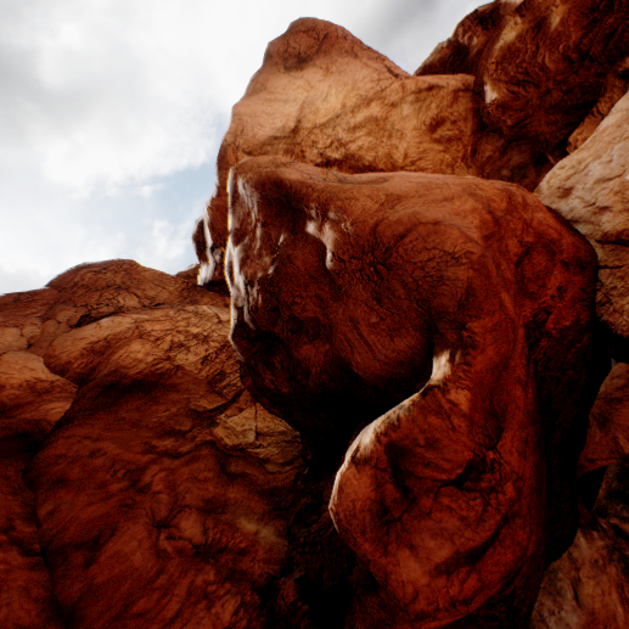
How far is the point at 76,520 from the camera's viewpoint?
11.9 m

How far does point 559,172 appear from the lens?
38.3 feet

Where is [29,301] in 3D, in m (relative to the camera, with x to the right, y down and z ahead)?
(-16.71, -0.83, 23.91)

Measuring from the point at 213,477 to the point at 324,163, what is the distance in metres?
16.8

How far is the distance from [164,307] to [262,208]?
43.2 feet

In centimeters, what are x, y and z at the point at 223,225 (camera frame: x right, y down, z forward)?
(-578, -571, 2511)

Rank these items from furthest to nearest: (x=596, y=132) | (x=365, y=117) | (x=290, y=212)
(x=365, y=117), (x=596, y=132), (x=290, y=212)

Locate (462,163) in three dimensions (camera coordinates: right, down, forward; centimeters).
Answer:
(815, -828, 2071)

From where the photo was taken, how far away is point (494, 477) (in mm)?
6297

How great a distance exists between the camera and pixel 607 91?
53.6 feet

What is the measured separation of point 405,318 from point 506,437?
264cm

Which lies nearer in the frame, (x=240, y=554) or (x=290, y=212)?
(x=290, y=212)

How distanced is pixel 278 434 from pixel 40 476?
771cm

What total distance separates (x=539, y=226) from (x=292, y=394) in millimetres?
7921

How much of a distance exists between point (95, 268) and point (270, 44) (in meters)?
19.3

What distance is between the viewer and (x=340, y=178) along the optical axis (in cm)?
959

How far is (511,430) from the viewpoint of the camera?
6654mm

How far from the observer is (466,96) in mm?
21437

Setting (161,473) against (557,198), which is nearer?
(557,198)

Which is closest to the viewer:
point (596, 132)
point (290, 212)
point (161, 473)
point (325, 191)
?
point (325, 191)

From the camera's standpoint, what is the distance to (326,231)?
772 cm

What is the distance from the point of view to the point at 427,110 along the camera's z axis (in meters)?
20.6
